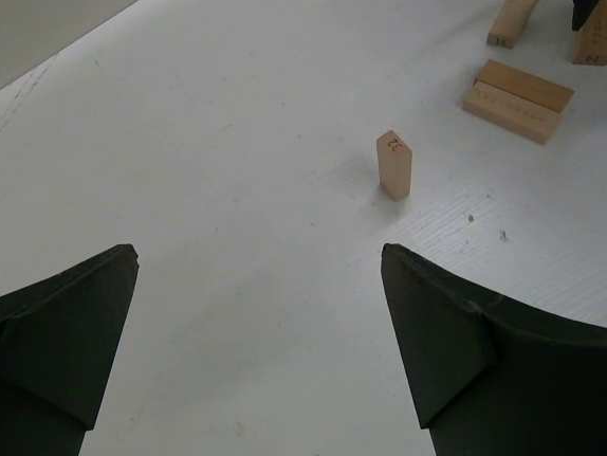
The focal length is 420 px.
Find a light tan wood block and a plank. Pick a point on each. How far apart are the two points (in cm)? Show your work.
Light tan wood block: pixel (509, 24), depth ≈ 38.0 cm
Plank: pixel (514, 80), depth ≈ 35.7 cm
Difference across the image ≈ 6.0 cm
Depth difference = 38.0 − 35.7 = 2.3 cm
Total distance = √(difference across the image² + depth difference²) = √(6.0² + 2.3²) = 6.4 cm
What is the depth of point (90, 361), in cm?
11.5
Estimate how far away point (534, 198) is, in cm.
32.9
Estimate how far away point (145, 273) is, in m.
0.40
